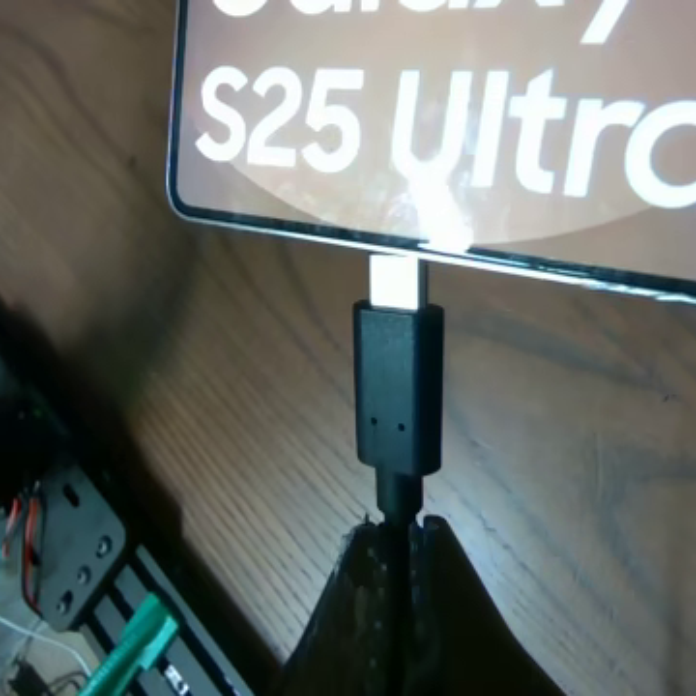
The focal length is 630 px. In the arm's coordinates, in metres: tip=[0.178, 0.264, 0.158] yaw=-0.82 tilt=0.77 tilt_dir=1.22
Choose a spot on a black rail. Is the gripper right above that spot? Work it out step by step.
Black rail: at (60, 542)
Going straight down, the gripper lands at: (557, 531)
Gap right in the picture ~ -0.238 m
Gap up in the picture ~ -0.009 m
Picture right, in the arm's axes = (cos(yaw), sin(yaw)) = (cos(-0.82), sin(-0.82)) = (0.682, -0.731)
Picture up, in the arm's axes = (-sin(yaw), cos(yaw)) = (0.731, 0.682)
Move = gap right * picture right + gap up * picture up = -0.238 * (0.682, -0.731) + (-0.009) * (0.731, 0.682) = (-0.169, 0.168) m
New position = tip + move = (0.178, 0.264) + (-0.169, 0.168) = (0.009, 0.432) m
Distance to move = sqrt((-0.169)**2 + 0.168**2) = 0.238 m
Lined up (within 0.02 m)? 0.238 >= 0.02, so no
